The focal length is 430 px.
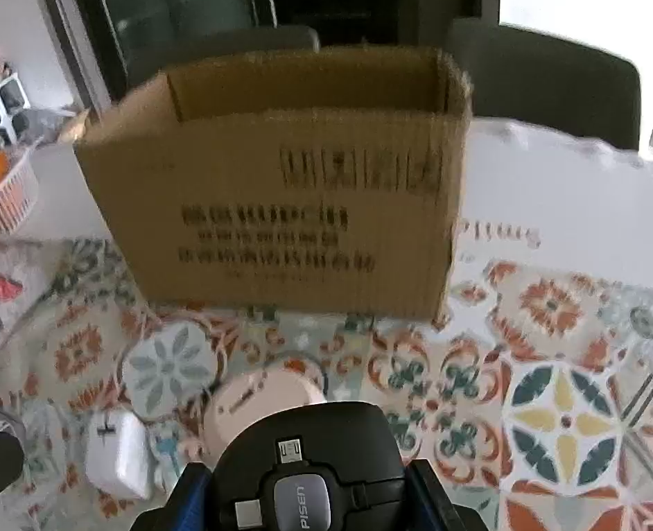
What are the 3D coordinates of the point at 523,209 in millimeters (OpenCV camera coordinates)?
(194, -64, 393)

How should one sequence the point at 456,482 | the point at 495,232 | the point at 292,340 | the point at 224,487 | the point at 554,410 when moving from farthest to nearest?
the point at 495,232 → the point at 292,340 → the point at 554,410 → the point at 456,482 → the point at 224,487

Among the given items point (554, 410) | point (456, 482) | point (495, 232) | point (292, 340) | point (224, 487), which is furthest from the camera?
point (495, 232)

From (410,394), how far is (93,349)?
24.9 centimetres

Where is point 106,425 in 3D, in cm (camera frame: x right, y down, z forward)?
(-12.6, 8.6, 20.7)

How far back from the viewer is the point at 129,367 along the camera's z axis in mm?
290

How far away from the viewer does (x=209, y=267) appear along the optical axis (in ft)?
0.935

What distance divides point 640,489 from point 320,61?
0.376 meters

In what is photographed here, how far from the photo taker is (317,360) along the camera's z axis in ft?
0.920

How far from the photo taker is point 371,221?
236mm

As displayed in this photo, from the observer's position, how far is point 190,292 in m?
0.307

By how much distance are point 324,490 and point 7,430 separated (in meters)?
0.129

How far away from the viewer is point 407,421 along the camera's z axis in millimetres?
242

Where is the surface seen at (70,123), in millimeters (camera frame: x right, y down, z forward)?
(-1037, -656, 1498)

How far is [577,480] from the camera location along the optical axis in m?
0.201

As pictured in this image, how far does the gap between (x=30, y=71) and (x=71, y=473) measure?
1.943 m

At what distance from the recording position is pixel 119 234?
10.72 inches

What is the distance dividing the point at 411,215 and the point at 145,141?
0.151 metres

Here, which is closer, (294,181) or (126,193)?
(294,181)

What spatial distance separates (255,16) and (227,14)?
4.37 inches

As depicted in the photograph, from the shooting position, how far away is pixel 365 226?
0.783 feet

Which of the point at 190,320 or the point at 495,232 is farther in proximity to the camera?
the point at 495,232

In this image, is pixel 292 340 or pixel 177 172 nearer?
pixel 177 172
